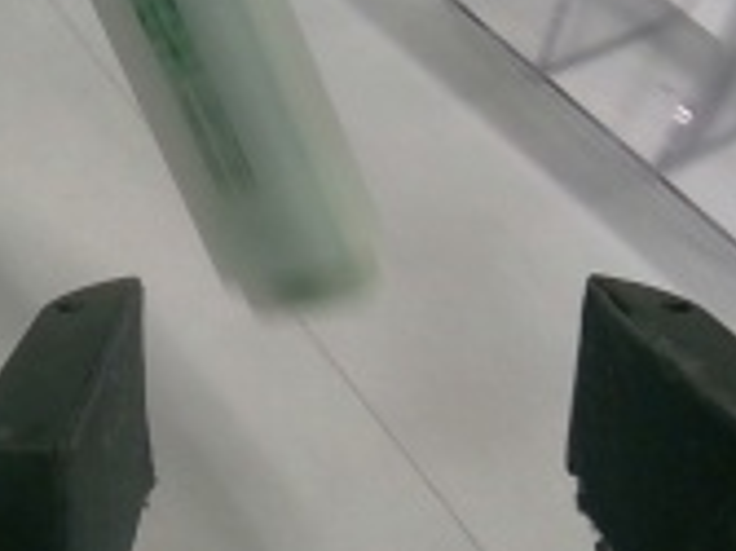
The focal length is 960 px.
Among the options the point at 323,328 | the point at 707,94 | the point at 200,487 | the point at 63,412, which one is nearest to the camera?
the point at 63,412

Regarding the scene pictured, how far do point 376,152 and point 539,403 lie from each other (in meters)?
0.075

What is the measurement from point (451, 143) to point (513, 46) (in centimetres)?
4.3

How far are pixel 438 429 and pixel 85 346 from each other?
11.5 centimetres

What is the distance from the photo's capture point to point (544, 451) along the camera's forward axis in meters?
0.189

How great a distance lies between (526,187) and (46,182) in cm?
11.3

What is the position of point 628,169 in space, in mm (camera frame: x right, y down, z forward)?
(63, -26, 243)

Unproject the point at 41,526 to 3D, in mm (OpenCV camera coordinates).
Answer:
(-24, 18, 67)

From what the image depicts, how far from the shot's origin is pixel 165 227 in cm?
21.0

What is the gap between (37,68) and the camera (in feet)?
0.777

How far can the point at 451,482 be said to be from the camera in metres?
0.182

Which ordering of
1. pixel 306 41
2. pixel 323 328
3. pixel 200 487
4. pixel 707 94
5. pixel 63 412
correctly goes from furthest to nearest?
pixel 306 41 → pixel 707 94 → pixel 323 328 → pixel 200 487 → pixel 63 412

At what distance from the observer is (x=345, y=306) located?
204 millimetres

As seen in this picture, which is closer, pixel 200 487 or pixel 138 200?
pixel 200 487

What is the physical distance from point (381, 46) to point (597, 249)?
82 mm

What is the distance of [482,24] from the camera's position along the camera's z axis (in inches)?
10.69

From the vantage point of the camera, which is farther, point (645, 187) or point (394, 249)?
point (645, 187)

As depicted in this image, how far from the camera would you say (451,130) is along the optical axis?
243 mm

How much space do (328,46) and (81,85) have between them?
66 mm

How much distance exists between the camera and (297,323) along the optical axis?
200mm

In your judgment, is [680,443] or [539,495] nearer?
[680,443]

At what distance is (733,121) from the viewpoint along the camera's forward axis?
0.231 meters

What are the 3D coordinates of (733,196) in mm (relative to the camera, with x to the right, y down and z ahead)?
(87, -19, 240)
